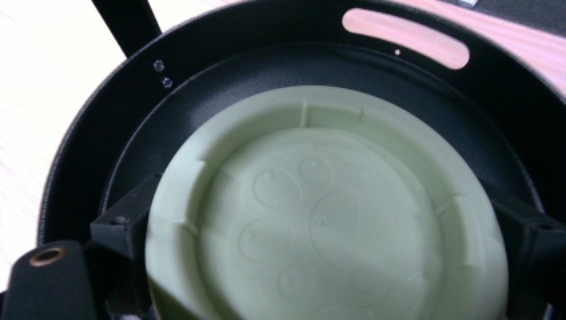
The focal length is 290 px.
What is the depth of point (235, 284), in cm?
7.0
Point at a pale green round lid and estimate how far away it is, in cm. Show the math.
Position in the image: (323, 220)
Opposite edges: (154, 203), (489, 203)
Span in pixels = 489 − 154 = 335 px
Real span ≈ 8.2 cm
Depth = focal length × real span / span in pixels = 290 × 8.2 / 335 = 7.1 cm
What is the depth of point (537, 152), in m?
0.16
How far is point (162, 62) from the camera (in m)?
0.19
